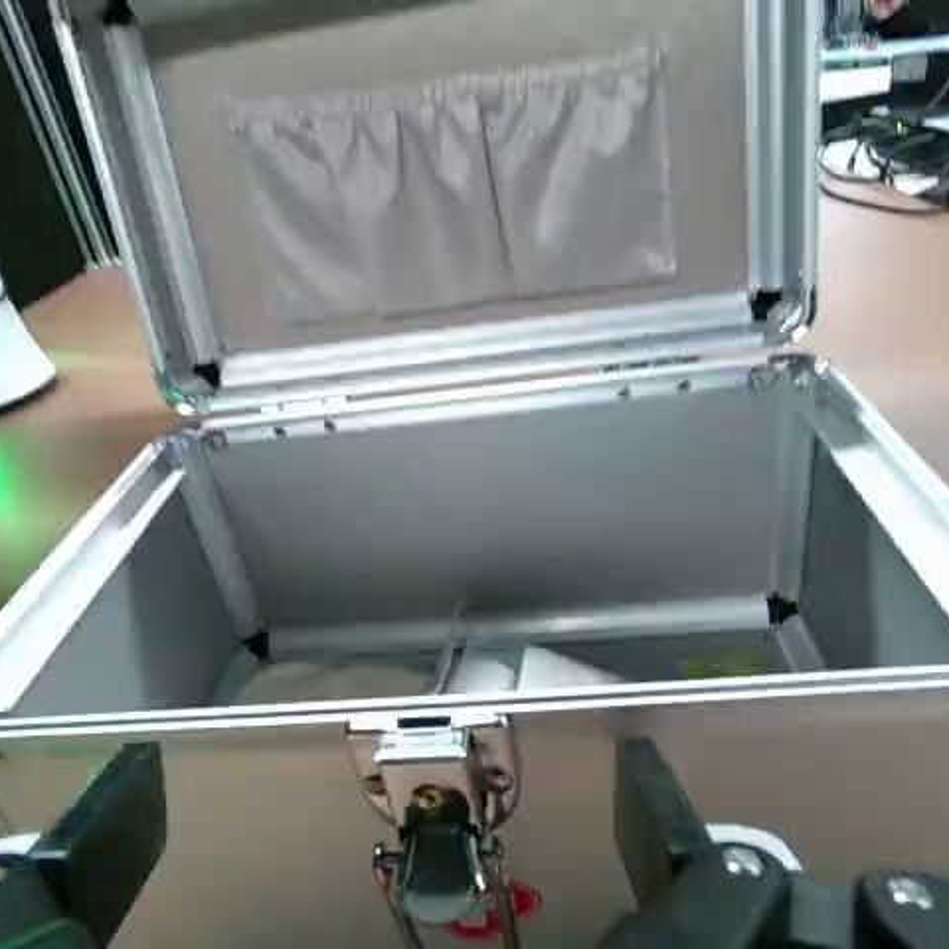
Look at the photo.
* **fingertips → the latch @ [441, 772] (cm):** 1.3
